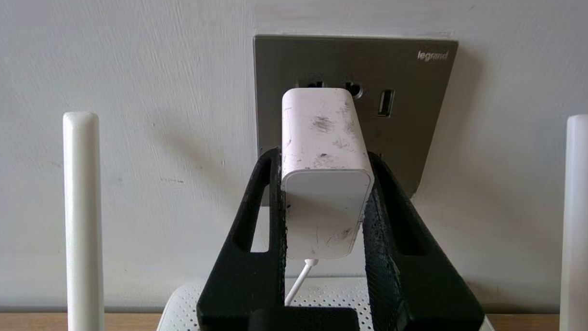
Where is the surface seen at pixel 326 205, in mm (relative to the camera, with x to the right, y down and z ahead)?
(11, 14, 105)

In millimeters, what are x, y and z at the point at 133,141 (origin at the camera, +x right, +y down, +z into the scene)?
(-85, -13, 165)

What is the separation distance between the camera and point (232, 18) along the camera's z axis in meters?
0.135

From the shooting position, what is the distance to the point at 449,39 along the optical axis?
137mm

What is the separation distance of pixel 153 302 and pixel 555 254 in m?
0.283

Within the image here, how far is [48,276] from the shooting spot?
0.695ft

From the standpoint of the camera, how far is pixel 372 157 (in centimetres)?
11.8

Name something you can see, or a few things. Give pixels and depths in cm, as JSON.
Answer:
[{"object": "white adapter", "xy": [322, 139], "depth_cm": 10.5}, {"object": "white router", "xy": [180, 308], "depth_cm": 19.0}, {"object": "dark grey wall socket", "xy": [409, 111], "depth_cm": 14.8}]

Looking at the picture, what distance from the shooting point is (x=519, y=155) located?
0.170 meters

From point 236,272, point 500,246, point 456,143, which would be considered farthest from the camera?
point 500,246

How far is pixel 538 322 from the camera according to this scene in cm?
23.5

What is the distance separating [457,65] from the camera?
14.6 centimetres

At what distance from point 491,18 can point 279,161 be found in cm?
11.1

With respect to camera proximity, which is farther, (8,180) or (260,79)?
(8,180)

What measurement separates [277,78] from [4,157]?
156 millimetres

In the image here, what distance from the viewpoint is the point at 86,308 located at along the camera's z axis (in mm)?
138
